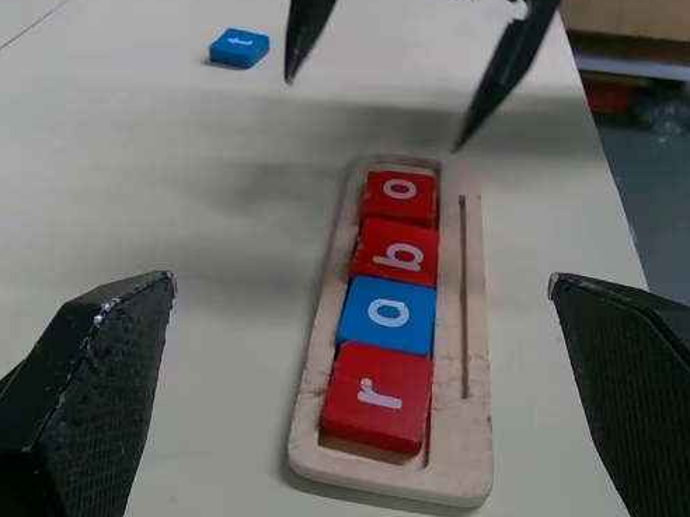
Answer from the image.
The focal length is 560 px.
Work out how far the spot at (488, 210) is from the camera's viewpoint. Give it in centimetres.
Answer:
It's roughly 27.7 cm from the lens.
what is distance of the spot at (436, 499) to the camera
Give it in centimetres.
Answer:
Roughly 17.2 cm from the viewpoint.
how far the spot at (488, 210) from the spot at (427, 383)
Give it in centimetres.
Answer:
roughly 11.7 cm
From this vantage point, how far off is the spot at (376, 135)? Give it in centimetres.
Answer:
31.9 cm.
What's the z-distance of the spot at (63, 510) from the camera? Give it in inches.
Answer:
2.4 in or so.
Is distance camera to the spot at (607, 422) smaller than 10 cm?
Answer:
yes
